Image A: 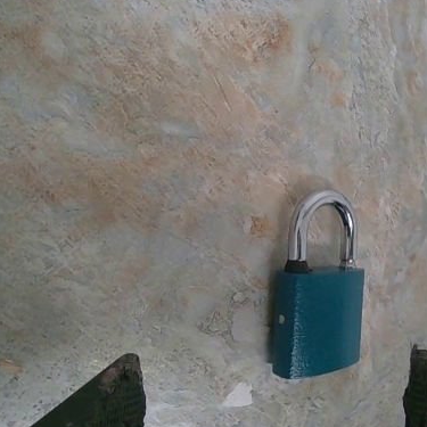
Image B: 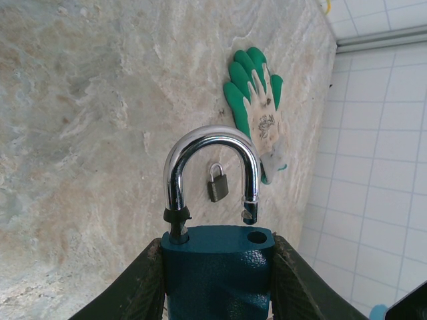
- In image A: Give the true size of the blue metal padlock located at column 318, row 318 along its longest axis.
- Best guess, 62 millimeters.
